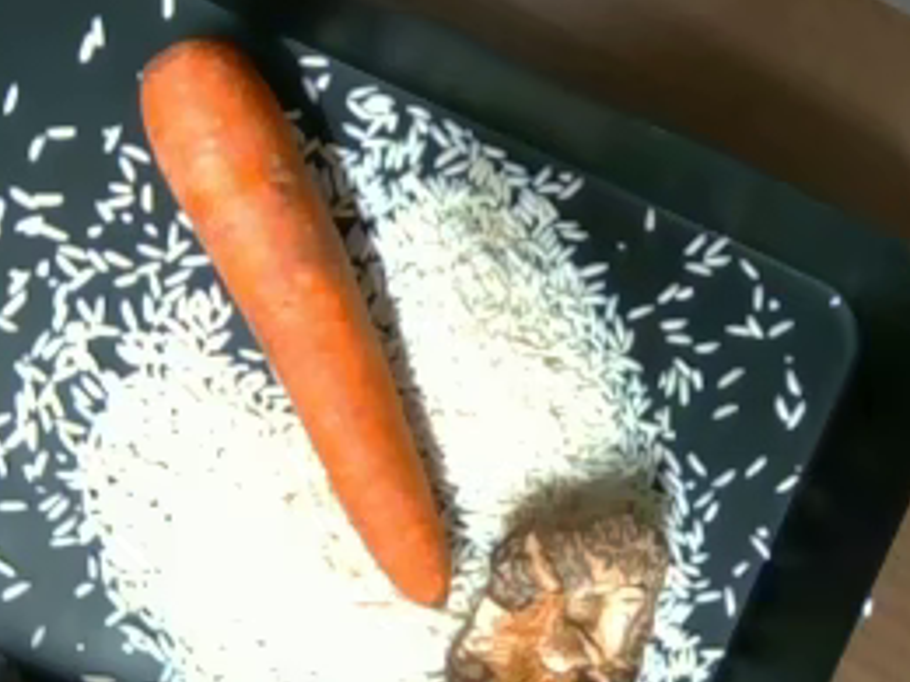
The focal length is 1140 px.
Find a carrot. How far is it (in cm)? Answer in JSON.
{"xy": [225, 148], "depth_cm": 23.9}
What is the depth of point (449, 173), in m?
0.270
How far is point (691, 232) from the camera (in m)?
0.276
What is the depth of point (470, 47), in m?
0.244
